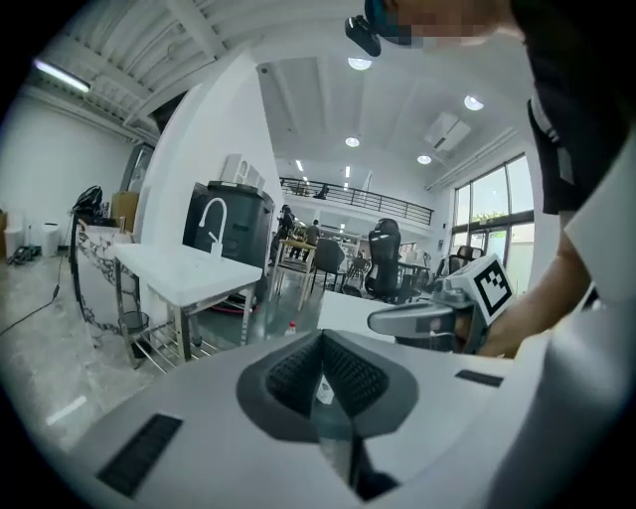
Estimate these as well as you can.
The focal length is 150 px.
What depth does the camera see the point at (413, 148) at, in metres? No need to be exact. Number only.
4.5
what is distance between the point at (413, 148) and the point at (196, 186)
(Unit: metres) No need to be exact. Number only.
6.9
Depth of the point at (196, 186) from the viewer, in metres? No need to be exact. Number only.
1.1
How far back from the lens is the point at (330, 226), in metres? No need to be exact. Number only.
7.1
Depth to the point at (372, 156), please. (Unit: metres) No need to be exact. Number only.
5.6
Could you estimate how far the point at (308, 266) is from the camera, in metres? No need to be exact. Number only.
1.5
